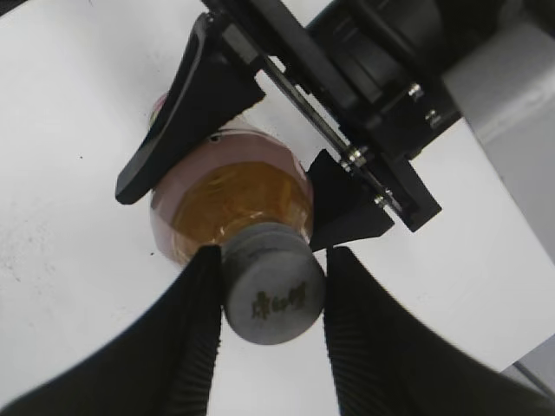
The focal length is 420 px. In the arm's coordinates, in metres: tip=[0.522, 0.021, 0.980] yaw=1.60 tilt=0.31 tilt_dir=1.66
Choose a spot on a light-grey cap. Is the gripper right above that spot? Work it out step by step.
Light-grey cap: at (272, 289)
Where the gripper would land: (275, 281)
Error right in the picture ≈ -0.004 m
Error up in the picture ≈ 0.005 m
Picture right, in the arm's axes = (cos(yaw), sin(yaw)) = (cos(1.60), sin(1.60)) = (-0.029, 1.000)
Picture up, in the arm's axes = (-sin(yaw), cos(yaw)) = (-1.000, -0.029)
Move = error right · picture right + error up · picture up = -0.004 · (-0.029, 1.000) + 0.005 · (-1.000, -0.029) = (-0.005, -0.004) m
Target = tip + move = (0.522, 0.021) + (-0.005, -0.004) = (0.517, 0.017) m
Distance to move = √((-0.005)² + (-0.004)²) = 0.006 m
Lined up (within 0.02 m)? 0.006 < 0.02, so yes
